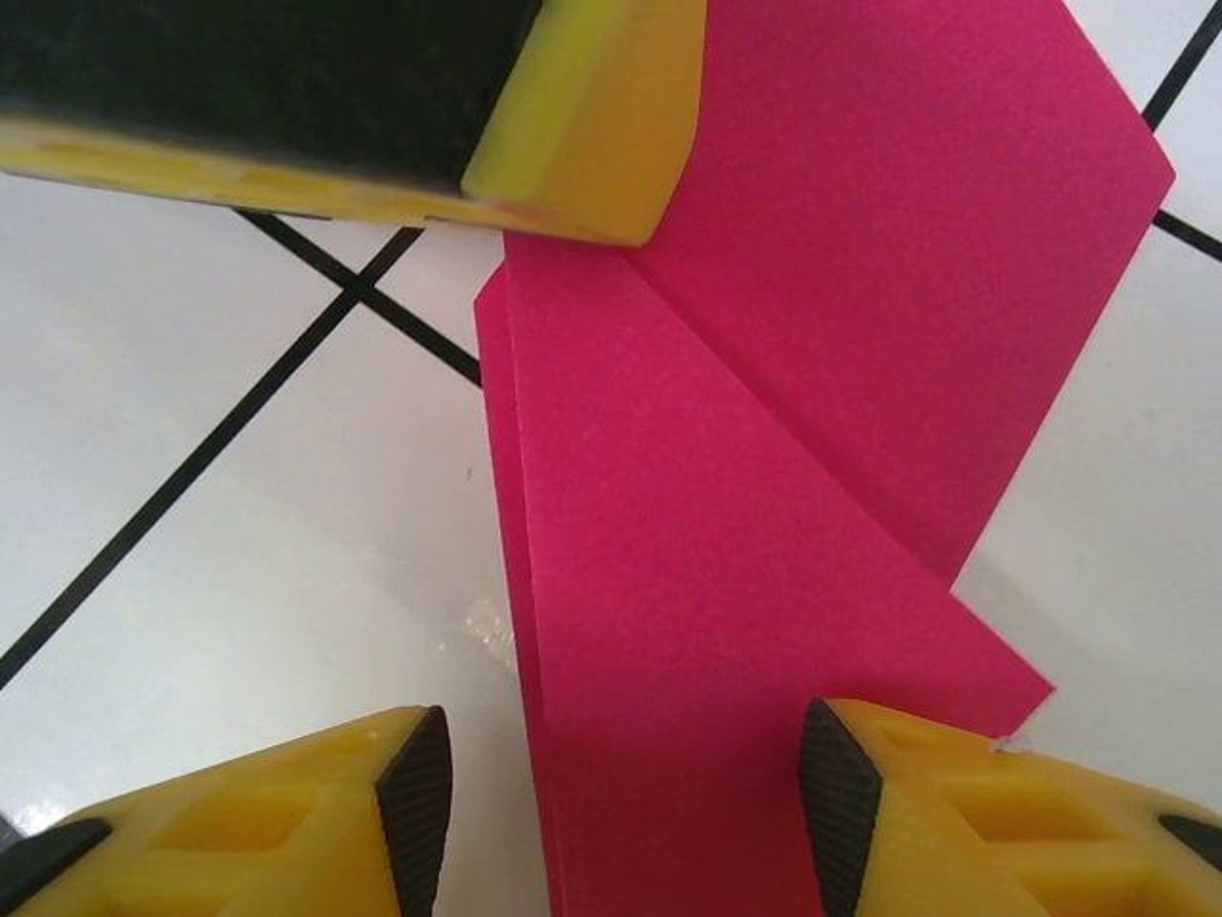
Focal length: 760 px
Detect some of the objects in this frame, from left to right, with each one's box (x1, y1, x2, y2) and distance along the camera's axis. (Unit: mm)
pink folded paper: [477, 239, 1048, 917]; 111 mm
pink folded paper: [628, 0, 1172, 585]; 133 mm

